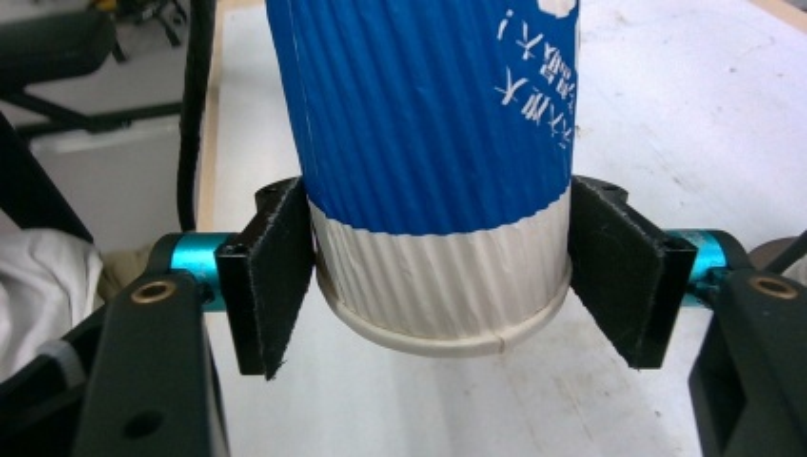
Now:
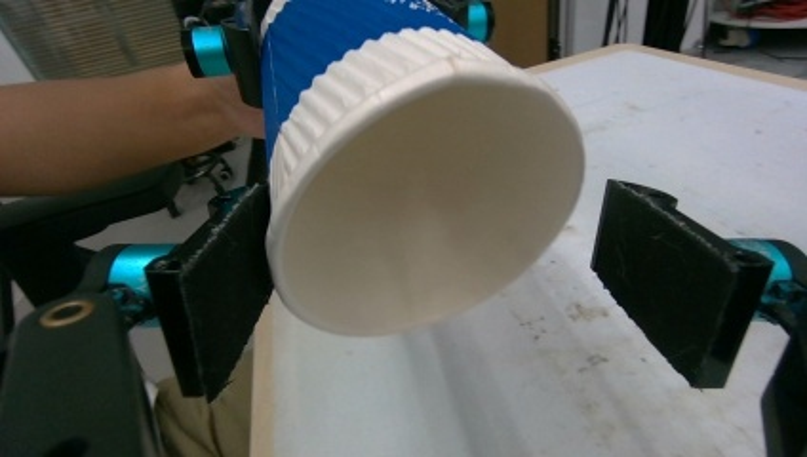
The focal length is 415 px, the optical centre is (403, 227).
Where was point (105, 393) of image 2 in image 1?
on the gripper
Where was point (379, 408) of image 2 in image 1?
[313, 312]
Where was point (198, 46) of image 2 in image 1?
out of view
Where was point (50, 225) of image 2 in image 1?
out of view
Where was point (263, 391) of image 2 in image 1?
hidden
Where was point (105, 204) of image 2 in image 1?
[21, 61]
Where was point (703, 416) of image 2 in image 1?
[589, 345]
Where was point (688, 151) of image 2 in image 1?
[659, 82]
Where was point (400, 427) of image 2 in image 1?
[330, 331]
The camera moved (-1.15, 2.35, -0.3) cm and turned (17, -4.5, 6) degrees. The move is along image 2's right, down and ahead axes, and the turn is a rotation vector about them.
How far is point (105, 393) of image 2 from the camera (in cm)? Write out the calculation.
In image 1: it moves with the camera, so can't triangulate
Depth by eye ≈ 5.0 cm
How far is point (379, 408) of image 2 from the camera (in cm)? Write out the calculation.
In image 1: (313, 312)
Lens distortion: small
With the camera's turn undone = (313, 312) rotated by (-17, 4.5, -6) degrees = (355, 459)
Disparity in y = 459 - 408 = 51 px
Pixels from centre = 459 - 227 = 232 px
Depth = (focal length · move down - pixels from centre · move ahead) / disparity = (415 · 2.35 - 232 · (-0.3)) / 51 = (975.25 - (-69.6)) / 51 = 1044.85 / 51 = 20.5 cm
